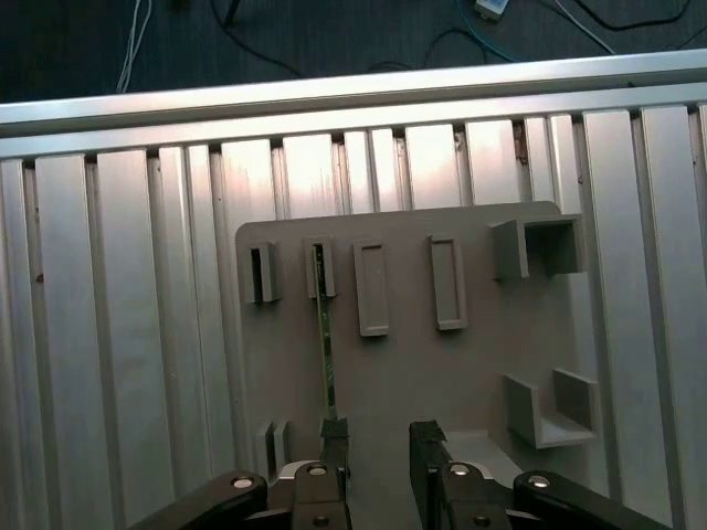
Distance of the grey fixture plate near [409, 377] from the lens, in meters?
That's 0.27 m.
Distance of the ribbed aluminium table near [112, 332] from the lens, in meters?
That's 0.28 m.
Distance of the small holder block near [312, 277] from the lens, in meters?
That's 0.26 m.
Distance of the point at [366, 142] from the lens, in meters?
That's 0.28 m.
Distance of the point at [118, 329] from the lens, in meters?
That's 0.28 m.
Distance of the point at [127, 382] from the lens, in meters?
That's 0.27 m.
